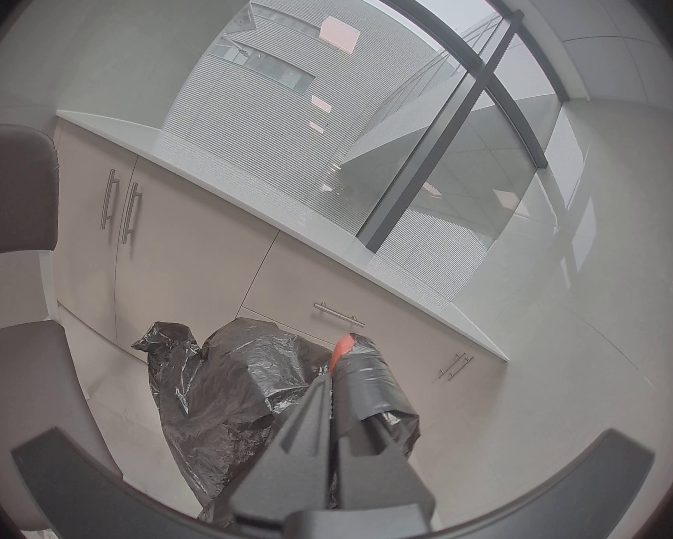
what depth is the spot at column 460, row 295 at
I'd say 127.8 centimeters.
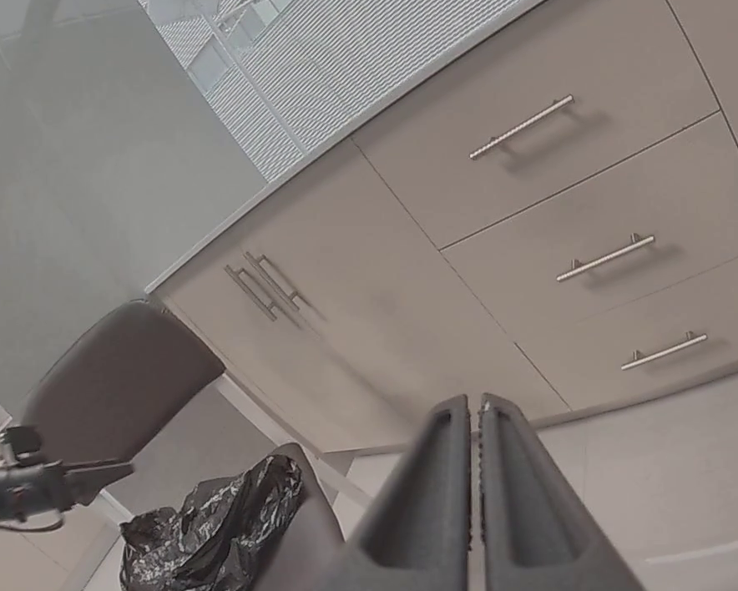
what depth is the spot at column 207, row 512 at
I'd say 65.0 centimeters.
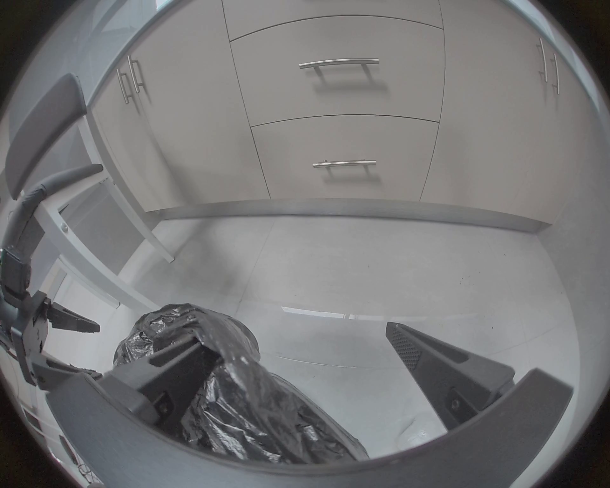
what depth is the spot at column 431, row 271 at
I'd say 37.9 centimeters.
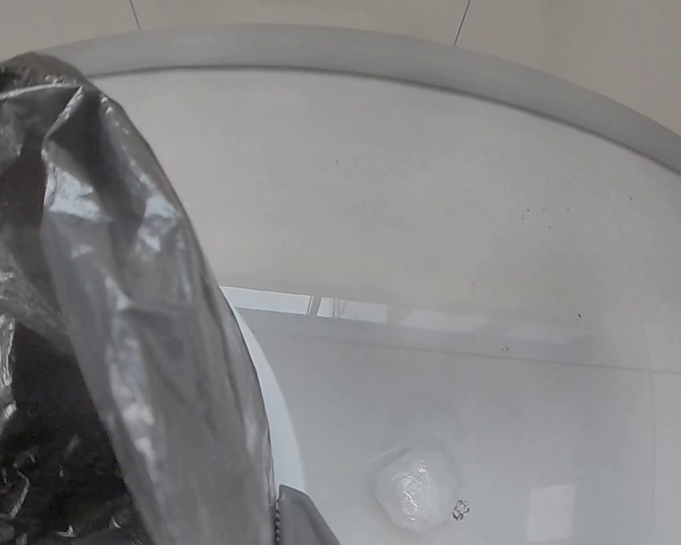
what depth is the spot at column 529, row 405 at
I'd say 36.1 centimeters.
